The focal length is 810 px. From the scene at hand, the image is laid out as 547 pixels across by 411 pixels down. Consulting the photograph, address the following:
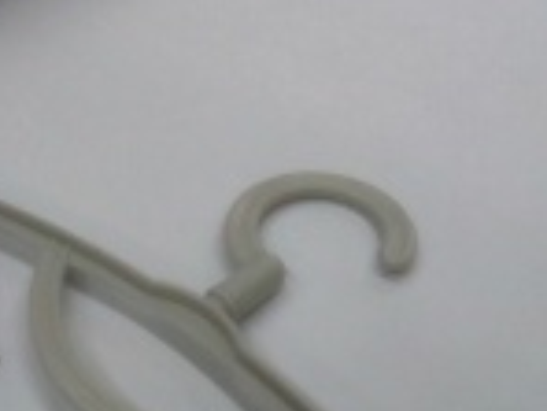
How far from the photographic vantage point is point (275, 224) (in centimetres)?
28.8

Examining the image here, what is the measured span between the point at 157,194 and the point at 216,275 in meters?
0.047

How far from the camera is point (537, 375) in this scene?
0.243 m

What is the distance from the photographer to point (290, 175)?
0.301m

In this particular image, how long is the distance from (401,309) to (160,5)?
22.1cm

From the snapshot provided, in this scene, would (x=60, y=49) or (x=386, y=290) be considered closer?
(x=386, y=290)

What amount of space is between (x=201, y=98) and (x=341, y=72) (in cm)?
6.5

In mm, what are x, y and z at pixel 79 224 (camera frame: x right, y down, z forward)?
(-71, 7, 287)

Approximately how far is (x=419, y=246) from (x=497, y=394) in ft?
0.200

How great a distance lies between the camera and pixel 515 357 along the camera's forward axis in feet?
0.811

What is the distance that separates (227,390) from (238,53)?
18.4 centimetres

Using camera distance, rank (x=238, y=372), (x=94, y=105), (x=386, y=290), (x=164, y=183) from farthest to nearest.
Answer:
1. (x=94, y=105)
2. (x=164, y=183)
3. (x=386, y=290)
4. (x=238, y=372)

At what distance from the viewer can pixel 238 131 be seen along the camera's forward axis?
12.95 inches

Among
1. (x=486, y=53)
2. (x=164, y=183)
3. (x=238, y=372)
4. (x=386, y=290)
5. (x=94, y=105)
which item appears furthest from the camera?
(x=486, y=53)

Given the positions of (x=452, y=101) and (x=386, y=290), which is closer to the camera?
(x=386, y=290)

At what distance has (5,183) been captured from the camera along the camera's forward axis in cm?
30.3

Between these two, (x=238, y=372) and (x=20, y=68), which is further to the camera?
(x=20, y=68)

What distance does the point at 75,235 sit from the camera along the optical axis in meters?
0.283

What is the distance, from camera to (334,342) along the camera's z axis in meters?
0.250

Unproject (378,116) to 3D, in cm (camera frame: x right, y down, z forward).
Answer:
(4.3, -3.7, 33.7)

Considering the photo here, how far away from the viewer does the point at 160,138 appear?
1.064ft

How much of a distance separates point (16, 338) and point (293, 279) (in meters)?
0.091

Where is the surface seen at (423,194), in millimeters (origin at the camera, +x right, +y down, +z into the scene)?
(54, -4, 301)
